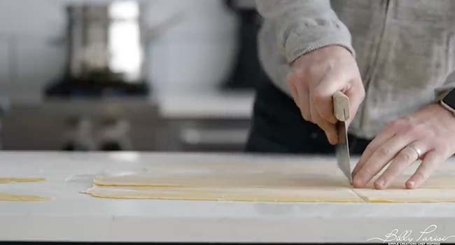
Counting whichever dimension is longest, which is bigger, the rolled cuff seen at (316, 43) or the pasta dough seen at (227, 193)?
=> Probably the pasta dough.
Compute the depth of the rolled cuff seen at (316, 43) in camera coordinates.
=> It's roughly 1.81 meters from the lens.
